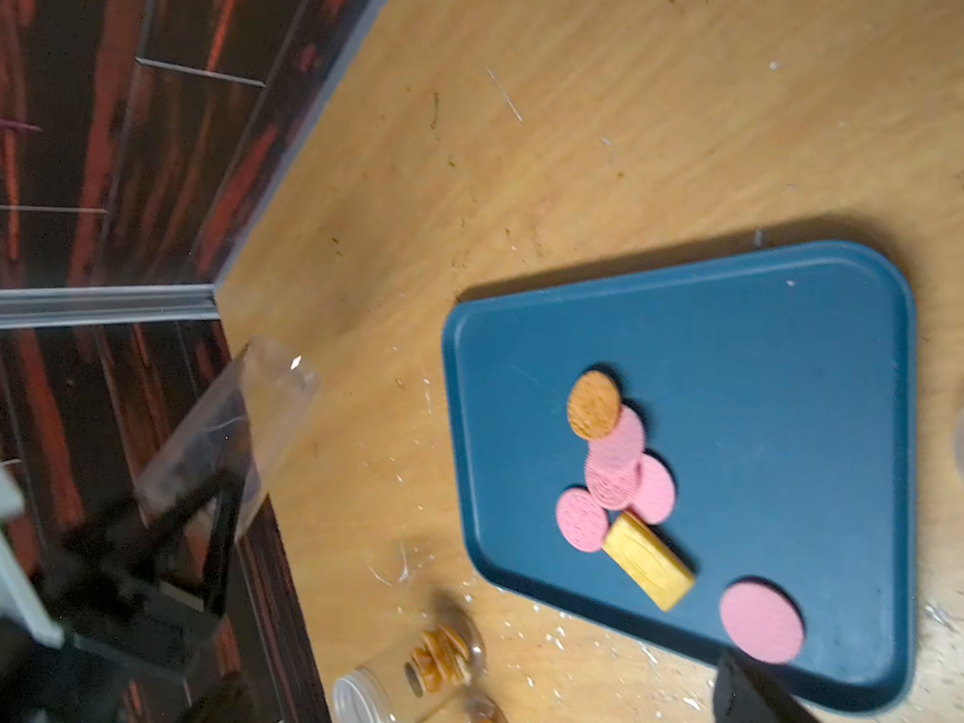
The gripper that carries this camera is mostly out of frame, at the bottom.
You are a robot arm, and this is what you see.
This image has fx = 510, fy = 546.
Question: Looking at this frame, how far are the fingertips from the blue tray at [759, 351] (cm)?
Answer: 23.7 cm

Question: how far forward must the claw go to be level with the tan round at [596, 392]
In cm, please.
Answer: 23.9 cm

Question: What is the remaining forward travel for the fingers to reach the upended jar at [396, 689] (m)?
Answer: 0.218 m

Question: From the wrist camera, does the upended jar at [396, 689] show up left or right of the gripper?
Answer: left

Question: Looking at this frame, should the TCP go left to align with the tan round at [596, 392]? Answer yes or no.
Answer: no

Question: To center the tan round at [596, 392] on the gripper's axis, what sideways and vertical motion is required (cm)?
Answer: right: 7.3 cm, down: 5.5 cm

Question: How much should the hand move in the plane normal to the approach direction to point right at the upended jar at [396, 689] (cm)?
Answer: left: 7.1 cm, down: 29.9 cm

